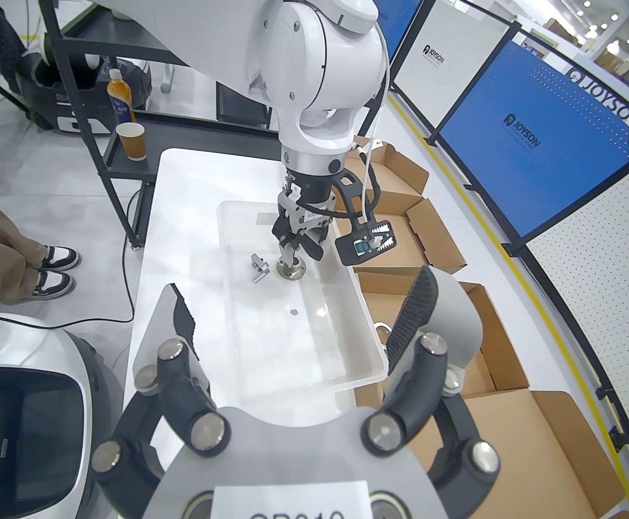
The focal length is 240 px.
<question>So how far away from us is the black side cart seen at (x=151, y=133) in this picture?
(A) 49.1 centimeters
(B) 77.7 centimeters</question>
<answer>(B) 77.7 centimeters</answer>
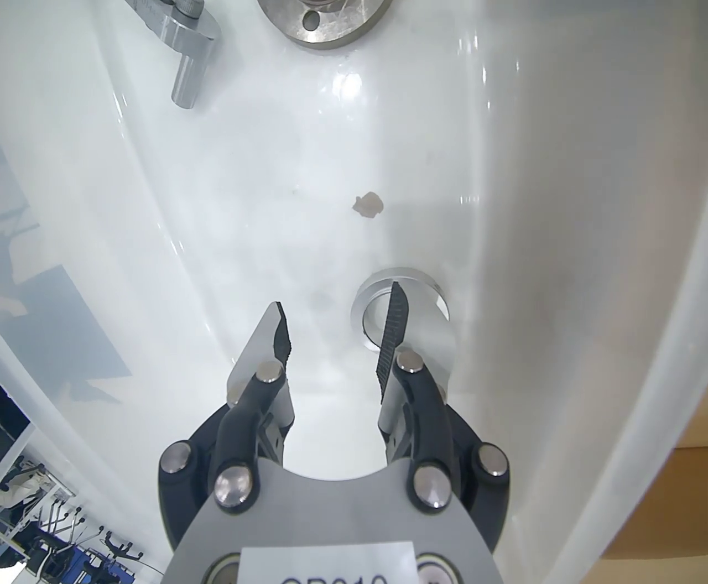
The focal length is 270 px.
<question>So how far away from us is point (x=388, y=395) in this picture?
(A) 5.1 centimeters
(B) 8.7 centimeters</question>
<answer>(B) 8.7 centimeters</answer>
